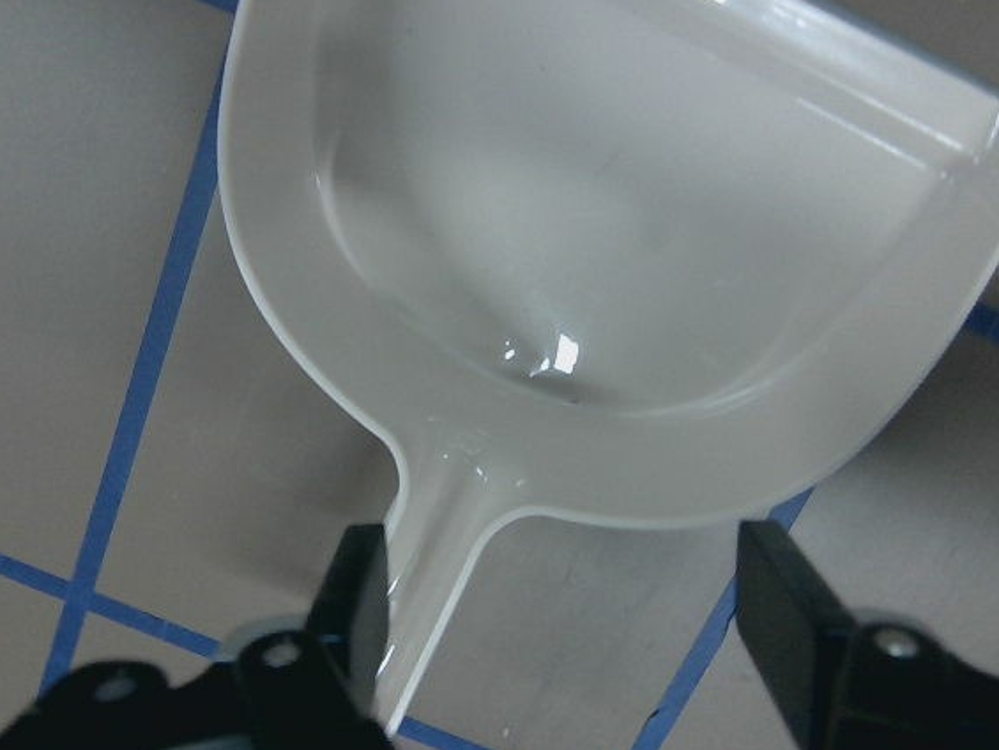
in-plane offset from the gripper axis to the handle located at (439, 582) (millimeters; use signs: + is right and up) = (-33, -48)
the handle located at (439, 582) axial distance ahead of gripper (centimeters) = 7.7
